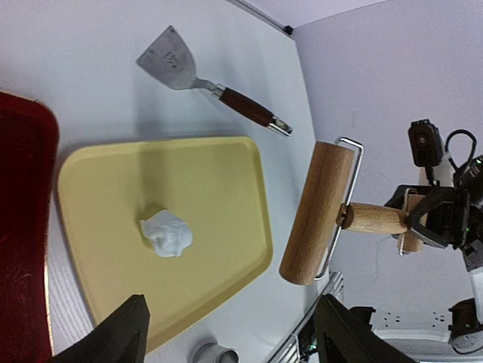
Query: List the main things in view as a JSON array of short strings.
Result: ["metal spatula", "yellow tray or board", "crumpled white item", "dark red object", "wooden roller", "robot arm", "black gripper fingers"]
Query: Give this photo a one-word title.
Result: Kitchenware
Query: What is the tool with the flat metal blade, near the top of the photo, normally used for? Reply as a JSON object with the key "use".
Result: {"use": "flipping, lifting or scraping food"}
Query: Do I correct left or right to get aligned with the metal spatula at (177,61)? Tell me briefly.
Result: My answer: left.
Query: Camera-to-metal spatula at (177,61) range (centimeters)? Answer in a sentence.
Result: Its depth is about 31.0 cm.
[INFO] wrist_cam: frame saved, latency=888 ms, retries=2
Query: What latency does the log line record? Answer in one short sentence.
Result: The recorded latency is 888 ms.
